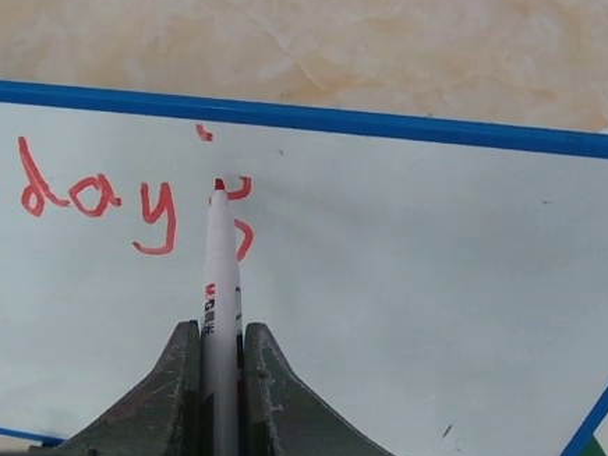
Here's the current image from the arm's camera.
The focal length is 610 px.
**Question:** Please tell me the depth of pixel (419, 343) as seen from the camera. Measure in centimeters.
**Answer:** 22.9 cm

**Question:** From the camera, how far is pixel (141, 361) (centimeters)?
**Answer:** 25.5 cm

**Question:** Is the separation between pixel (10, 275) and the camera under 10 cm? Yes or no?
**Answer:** no

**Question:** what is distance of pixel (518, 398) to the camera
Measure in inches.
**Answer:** 9.5 in

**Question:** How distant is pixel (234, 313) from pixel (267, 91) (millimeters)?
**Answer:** 254 mm

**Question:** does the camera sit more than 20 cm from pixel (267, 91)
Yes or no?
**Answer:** yes

